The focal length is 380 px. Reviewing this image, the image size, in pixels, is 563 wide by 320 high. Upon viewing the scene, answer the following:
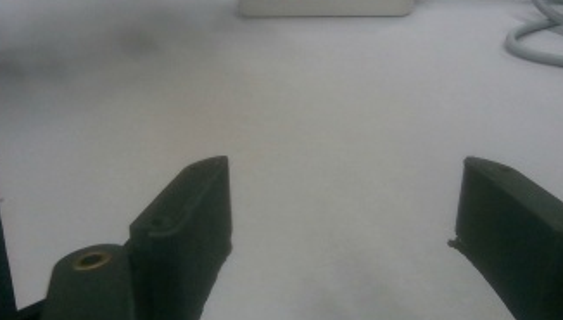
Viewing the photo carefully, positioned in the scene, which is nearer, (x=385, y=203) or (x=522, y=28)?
(x=385, y=203)

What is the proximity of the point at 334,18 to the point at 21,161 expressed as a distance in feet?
0.889

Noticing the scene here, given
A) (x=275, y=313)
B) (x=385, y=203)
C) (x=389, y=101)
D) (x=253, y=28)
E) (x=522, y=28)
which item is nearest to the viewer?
(x=275, y=313)

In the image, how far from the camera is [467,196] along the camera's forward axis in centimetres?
9.3

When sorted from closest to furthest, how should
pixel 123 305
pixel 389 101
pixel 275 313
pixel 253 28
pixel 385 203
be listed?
pixel 123 305
pixel 275 313
pixel 385 203
pixel 389 101
pixel 253 28

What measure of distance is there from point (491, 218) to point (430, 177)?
13.5 centimetres

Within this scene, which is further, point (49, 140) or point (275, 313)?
point (49, 140)

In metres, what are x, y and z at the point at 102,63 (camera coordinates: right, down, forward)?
(-0.156, -0.085, 0.340)

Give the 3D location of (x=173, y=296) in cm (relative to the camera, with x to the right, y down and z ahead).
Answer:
(-2.0, 2.5, 7.1)

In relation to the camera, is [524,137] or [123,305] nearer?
[123,305]

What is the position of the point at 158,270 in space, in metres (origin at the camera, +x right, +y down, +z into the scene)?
(-0.022, 0.020, 0.069)

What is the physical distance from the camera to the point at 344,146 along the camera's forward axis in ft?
0.779

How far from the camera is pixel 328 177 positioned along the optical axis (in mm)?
224

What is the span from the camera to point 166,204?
0.077 meters

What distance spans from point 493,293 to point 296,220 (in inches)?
4.03

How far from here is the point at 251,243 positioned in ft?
0.663

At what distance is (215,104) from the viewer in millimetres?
282

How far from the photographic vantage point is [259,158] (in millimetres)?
241

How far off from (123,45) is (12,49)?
4.41 inches

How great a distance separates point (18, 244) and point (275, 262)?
14.7cm

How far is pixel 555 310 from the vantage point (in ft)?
0.227

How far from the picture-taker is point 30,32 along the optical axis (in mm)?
396

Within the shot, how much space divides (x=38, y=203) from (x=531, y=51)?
1.166 feet
